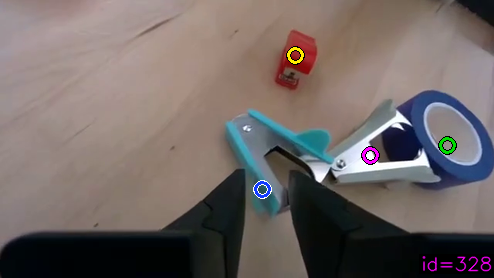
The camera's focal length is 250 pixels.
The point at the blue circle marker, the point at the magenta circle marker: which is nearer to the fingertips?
point at the blue circle marker
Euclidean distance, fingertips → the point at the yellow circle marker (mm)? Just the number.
82
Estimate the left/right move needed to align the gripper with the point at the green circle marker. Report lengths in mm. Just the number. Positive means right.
111
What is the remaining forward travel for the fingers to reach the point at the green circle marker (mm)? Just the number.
44
